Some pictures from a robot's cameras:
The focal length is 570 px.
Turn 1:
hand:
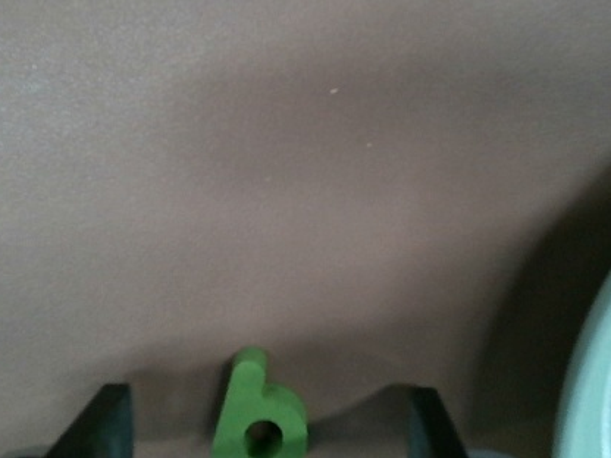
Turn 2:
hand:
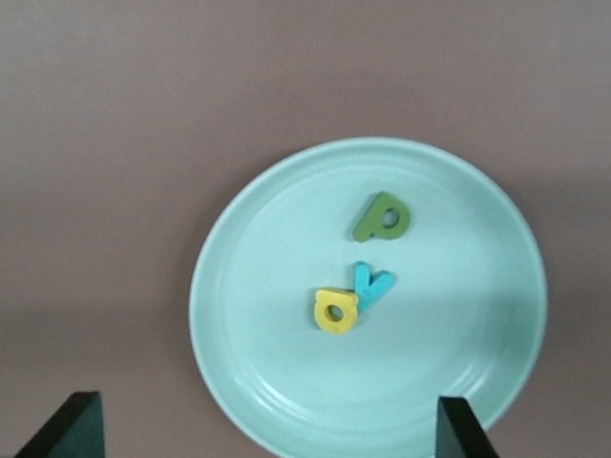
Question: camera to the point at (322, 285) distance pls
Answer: 0.336 m

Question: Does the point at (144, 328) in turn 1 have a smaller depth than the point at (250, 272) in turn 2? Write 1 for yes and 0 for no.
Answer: 1

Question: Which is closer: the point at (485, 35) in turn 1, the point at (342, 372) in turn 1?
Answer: the point at (485, 35) in turn 1

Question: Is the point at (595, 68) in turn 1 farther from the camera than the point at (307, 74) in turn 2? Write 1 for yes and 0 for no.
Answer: 0

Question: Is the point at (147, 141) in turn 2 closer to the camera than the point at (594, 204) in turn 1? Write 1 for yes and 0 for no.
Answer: 0

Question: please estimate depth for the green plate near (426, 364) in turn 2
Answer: 0.350 m

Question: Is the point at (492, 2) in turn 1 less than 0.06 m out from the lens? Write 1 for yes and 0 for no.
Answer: 0

